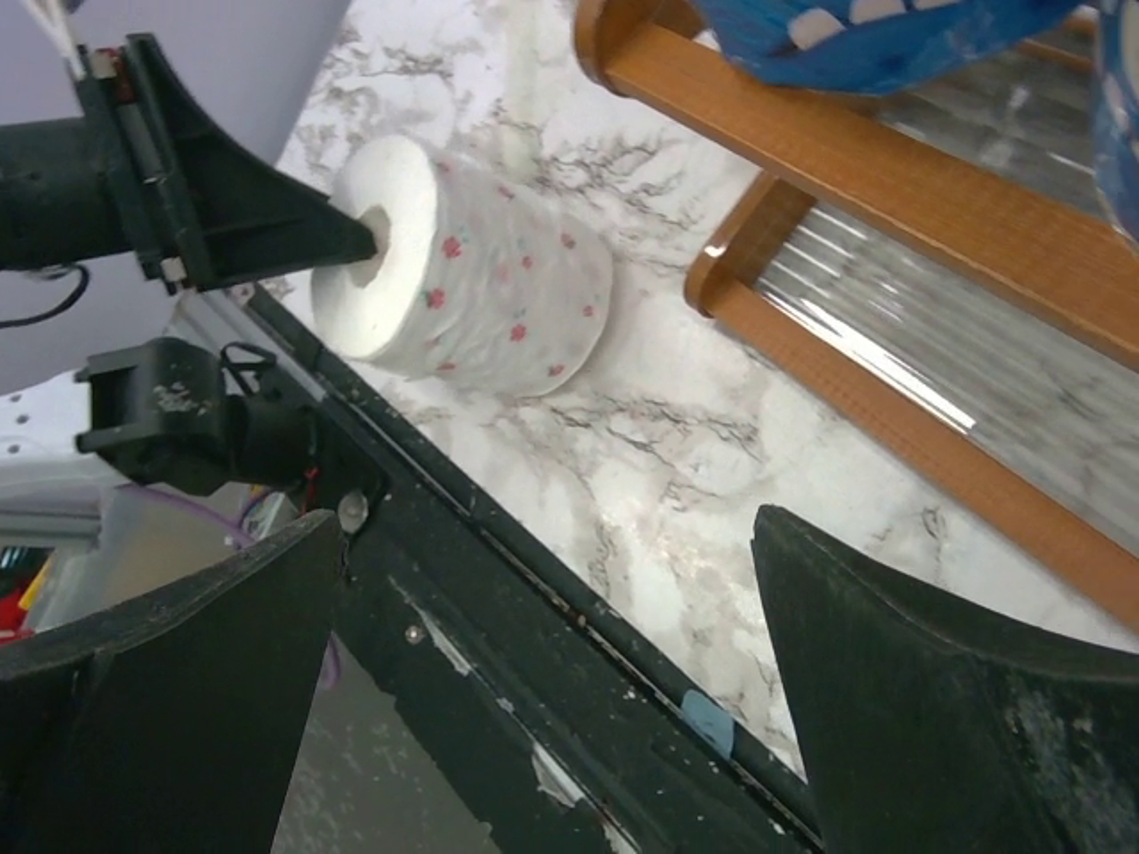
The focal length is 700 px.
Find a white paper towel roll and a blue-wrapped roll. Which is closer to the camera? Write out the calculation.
White paper towel roll: at (484, 289), depth ≈ 31.2 cm
Blue-wrapped roll: at (840, 45), depth ≈ 15.2 cm
Depths: 15.2 < 31.2
Closer to the camera: blue-wrapped roll
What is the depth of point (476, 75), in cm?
50.0
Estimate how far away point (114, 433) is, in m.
0.398
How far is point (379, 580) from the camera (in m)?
0.467
